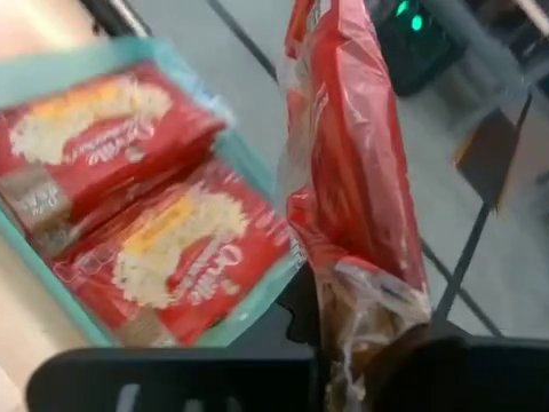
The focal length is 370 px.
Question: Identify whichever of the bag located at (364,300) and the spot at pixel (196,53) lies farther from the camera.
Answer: The spot at pixel (196,53)

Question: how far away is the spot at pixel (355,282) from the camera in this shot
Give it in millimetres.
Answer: 78 mm

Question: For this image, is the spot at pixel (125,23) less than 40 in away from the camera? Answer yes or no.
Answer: Yes

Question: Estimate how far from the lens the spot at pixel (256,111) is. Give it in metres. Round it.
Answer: 1.56 m

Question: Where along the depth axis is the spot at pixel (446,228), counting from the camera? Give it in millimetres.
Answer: 1774 mm

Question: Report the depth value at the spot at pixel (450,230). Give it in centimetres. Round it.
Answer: 178 cm

